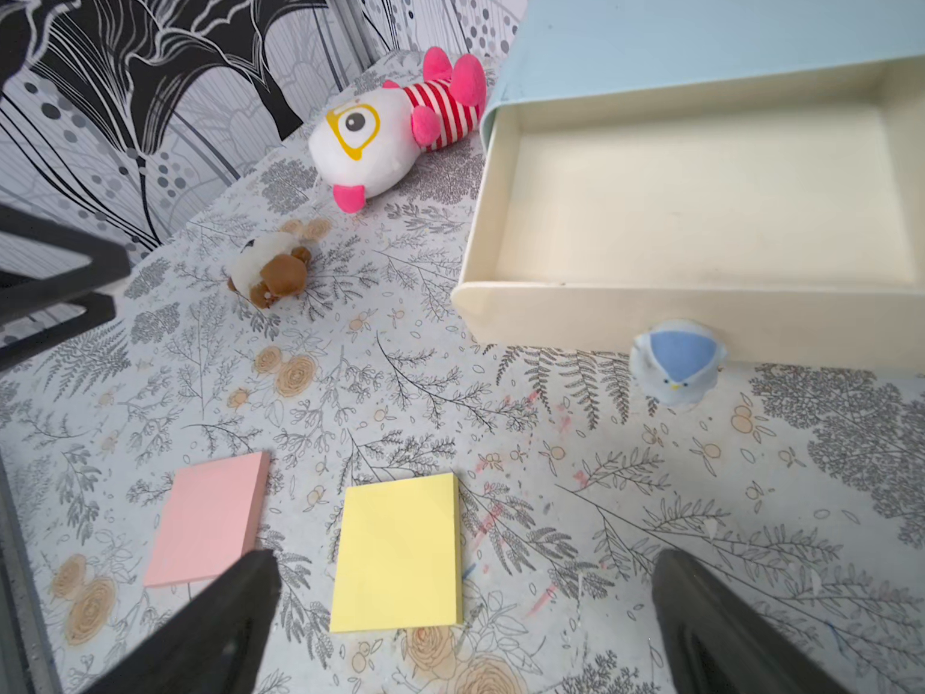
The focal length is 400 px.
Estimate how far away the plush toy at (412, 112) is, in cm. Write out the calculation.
Actual span ≈ 19.2 cm
Endpoints: (321, 176), (481, 65)
Span in pixels = √((481 − 321)² + (176 − 65)²) = 195 px
Depth = focal length × actual span ÷ span in pixels = 400 × 19.2 ÷ 195 = 39.4 cm
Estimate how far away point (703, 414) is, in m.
0.249
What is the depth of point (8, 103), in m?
0.445
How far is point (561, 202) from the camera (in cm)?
20.9
